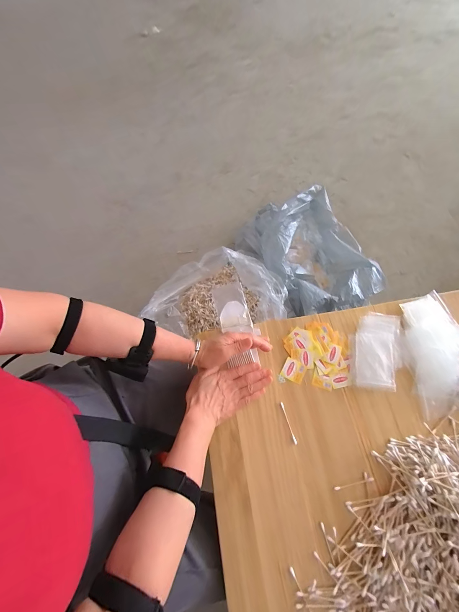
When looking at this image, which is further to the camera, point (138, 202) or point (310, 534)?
point (138, 202)

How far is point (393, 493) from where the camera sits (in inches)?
15.30

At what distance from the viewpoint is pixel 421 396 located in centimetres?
43.7

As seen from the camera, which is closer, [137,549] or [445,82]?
[137,549]

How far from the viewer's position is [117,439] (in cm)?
35.3

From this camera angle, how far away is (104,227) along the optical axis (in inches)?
47.49

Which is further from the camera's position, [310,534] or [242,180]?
[242,180]

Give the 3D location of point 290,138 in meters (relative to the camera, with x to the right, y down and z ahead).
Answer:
(0.327, -0.906, 1.315)

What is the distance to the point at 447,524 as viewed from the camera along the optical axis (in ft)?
1.188

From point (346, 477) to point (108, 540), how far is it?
1.176 ft

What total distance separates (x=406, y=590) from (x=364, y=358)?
31.6 centimetres

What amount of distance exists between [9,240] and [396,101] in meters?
2.223

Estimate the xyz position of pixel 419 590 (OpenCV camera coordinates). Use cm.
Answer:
(25.9, 38.8, 33.3)

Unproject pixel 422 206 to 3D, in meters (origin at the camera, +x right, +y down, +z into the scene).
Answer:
(0.892, -0.459, 1.124)

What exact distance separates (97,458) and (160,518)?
109 mm

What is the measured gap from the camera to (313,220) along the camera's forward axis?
1.034 metres

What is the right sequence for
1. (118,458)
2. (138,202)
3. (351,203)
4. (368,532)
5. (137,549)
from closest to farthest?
(137,549) → (118,458) → (368,532) → (351,203) → (138,202)

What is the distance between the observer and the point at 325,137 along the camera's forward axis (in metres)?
1.366

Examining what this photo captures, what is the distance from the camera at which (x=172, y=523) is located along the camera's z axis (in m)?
0.279

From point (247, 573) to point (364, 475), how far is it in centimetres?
23.5

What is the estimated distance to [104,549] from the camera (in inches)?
10.76

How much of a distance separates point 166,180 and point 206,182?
238 millimetres

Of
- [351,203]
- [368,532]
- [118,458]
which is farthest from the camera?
[351,203]
